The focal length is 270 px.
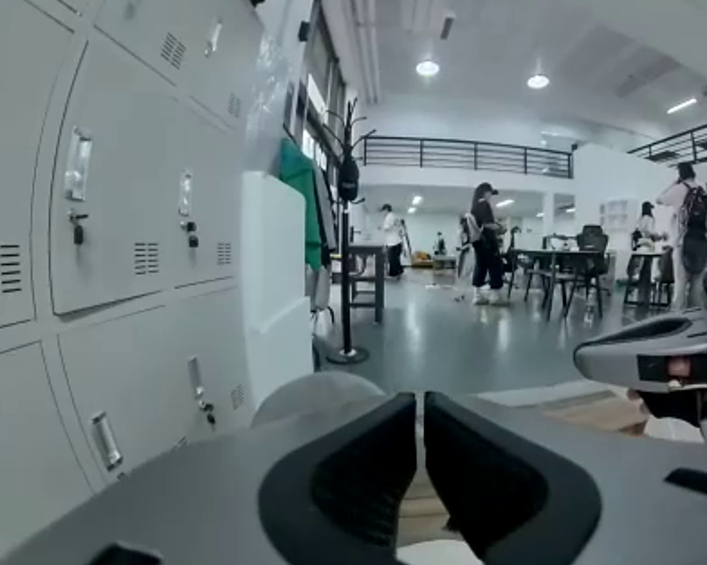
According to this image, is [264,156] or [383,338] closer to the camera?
[264,156]

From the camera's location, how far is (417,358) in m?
1.836

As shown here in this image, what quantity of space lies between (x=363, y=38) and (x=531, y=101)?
162.76 inches

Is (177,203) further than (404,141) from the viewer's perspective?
No

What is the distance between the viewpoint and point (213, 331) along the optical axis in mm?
770

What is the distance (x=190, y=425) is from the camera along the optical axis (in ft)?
2.088

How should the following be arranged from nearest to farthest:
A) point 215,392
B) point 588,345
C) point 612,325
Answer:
point 588,345, point 215,392, point 612,325

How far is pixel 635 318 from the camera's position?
2.049 meters

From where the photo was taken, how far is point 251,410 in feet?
3.129

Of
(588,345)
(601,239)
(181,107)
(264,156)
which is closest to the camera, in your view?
(588,345)

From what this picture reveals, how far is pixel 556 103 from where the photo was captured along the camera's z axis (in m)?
4.562

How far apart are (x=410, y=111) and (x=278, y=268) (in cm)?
640.0

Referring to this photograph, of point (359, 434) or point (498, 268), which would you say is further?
point (498, 268)

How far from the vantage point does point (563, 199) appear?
201.72 inches

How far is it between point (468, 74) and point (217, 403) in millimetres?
6988

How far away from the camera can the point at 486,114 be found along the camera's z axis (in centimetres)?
528.8

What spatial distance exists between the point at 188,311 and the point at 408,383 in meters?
1.205

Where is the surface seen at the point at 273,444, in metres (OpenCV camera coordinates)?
(-0.024, 0.046, 0.074)

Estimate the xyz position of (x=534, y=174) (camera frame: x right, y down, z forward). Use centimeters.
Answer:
(423.1, -259.4, 525.4)

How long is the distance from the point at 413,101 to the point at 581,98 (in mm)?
4210

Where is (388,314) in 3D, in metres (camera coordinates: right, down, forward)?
(0.377, 0.360, 2.989)

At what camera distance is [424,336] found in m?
2.258

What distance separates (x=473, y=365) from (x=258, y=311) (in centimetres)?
136.2
